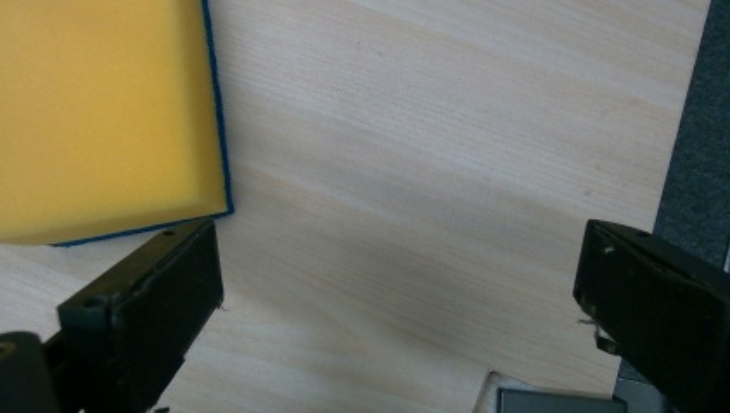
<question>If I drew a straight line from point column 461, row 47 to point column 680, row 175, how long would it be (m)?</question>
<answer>0.837 meters</answer>
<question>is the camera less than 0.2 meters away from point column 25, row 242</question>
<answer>yes</answer>
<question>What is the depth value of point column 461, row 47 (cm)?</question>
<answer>15.6 centimeters</answer>
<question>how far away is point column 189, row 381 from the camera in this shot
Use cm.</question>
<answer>13.4 centimeters</answer>
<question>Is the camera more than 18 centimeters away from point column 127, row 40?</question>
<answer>no</answer>
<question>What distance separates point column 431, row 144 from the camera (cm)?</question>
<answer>14.9 centimeters</answer>
